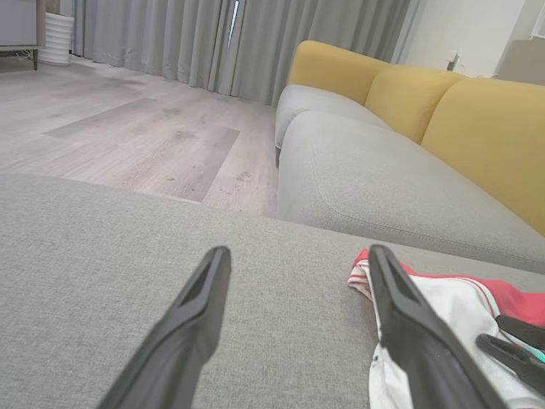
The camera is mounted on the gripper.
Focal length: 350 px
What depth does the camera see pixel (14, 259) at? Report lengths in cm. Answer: In camera coordinates, pixel (14, 259) has a depth of 26.3 centimetres.
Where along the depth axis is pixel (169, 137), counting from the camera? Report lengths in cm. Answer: The camera is separated from pixel (169, 137) by 186.0 centimetres.
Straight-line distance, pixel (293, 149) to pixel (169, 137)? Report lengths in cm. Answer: The direct distance between pixel (293, 149) and pixel (169, 137) works out to 96.5 centimetres.
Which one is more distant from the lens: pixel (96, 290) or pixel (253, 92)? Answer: Of the pair pixel (96, 290) and pixel (253, 92), the one farther out is pixel (253, 92).
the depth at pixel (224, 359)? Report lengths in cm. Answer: From the viewpoint of this photo, pixel (224, 359) is 21.2 centimetres away.
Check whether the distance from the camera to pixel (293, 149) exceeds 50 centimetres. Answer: yep
